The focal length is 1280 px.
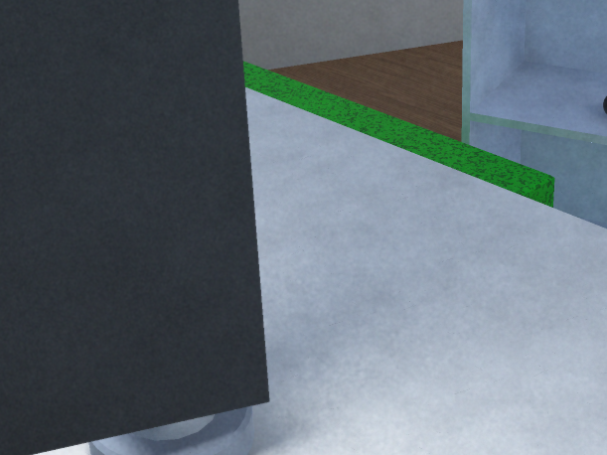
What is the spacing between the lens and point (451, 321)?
4.116 feet

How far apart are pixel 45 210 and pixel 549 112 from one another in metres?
1.242

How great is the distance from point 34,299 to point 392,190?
717 millimetres

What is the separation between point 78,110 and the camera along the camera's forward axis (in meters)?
0.797

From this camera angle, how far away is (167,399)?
919mm

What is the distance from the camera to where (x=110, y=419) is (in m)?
0.912

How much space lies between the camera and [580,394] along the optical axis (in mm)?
1142

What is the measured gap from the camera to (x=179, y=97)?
81.3 cm

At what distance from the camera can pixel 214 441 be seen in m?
1.054

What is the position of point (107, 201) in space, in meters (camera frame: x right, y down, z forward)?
(-0.128, -0.017, 0.832)

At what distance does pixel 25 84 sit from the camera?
77.9 centimetres

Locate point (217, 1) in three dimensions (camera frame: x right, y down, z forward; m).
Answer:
(-0.054, -0.140, 0.791)

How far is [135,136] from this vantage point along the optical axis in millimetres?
817

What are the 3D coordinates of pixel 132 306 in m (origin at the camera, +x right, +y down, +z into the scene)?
(-0.117, 0.054, 0.874)

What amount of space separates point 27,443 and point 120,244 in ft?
0.549
